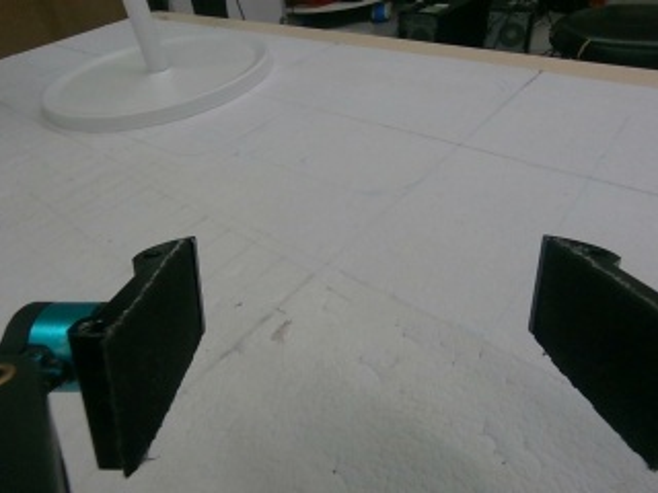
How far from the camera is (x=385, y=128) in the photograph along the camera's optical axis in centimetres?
29.5

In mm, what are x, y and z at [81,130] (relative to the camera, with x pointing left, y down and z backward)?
(197, -92, -349)

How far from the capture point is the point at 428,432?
0.451 feet

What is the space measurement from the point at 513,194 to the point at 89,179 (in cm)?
25.7

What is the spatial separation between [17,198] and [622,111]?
0.382 meters

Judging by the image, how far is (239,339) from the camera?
173 mm

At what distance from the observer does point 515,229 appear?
204 millimetres

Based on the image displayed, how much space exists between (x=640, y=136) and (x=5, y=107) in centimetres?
51.7

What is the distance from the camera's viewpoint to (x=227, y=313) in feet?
0.604

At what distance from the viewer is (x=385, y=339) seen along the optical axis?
16.5 centimetres

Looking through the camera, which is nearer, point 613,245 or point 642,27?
point 613,245

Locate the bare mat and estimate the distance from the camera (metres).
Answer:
(379,255), 0.201 metres

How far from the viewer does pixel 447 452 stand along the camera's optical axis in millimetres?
132

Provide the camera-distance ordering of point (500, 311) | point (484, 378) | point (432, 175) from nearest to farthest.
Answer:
point (484, 378)
point (500, 311)
point (432, 175)

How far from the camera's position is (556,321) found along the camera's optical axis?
0.094m

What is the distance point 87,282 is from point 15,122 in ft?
0.881

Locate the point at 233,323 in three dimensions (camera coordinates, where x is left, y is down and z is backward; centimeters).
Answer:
(3.9, 3.1, -18.0)

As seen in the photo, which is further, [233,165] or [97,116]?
[97,116]
